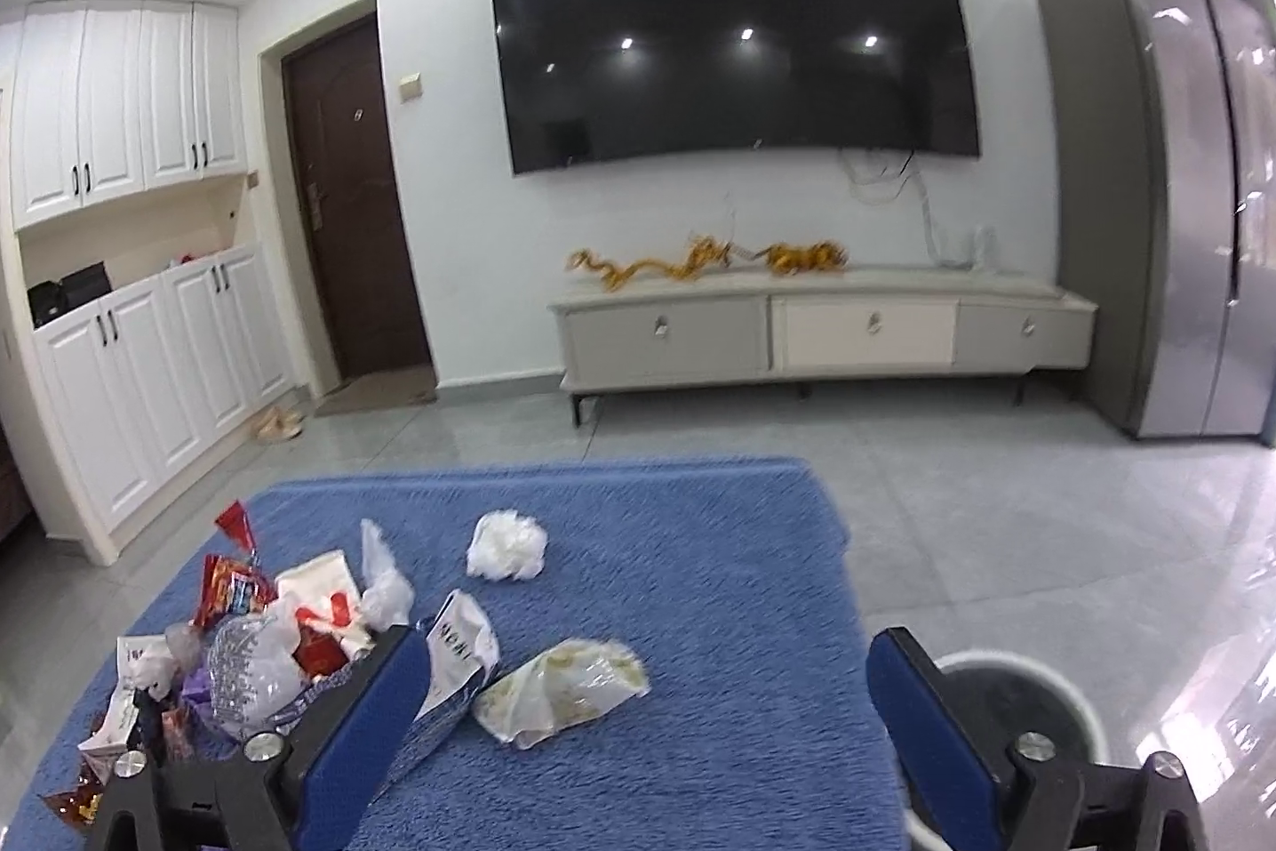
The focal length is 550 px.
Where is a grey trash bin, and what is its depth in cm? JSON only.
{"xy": [1014, 694], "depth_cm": 46.0}
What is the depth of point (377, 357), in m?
2.581
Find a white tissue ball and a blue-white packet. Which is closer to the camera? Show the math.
White tissue ball: pixel (505, 545), depth ≈ 35.5 cm
Blue-white packet: pixel (458, 659), depth ≈ 26.6 cm
Compare the depths: 26.6 < 35.5
Closer: blue-white packet
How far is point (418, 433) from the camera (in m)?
1.856
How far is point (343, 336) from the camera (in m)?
2.537
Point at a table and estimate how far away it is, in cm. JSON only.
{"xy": [703, 570], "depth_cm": 35.2}
